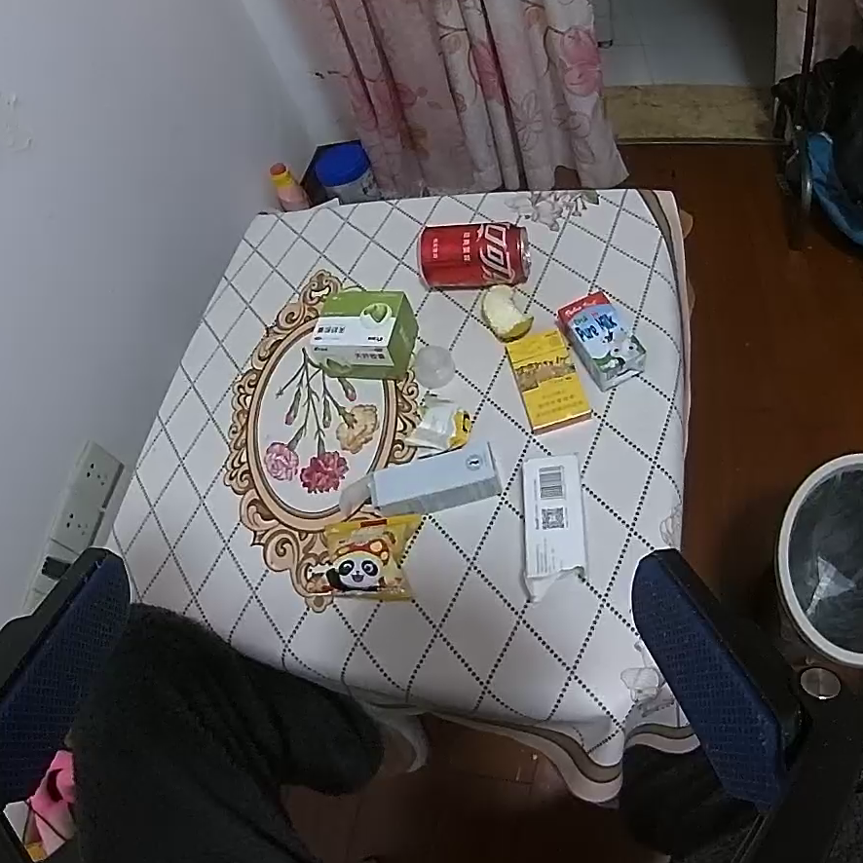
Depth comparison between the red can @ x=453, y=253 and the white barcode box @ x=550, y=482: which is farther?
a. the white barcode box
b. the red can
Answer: b
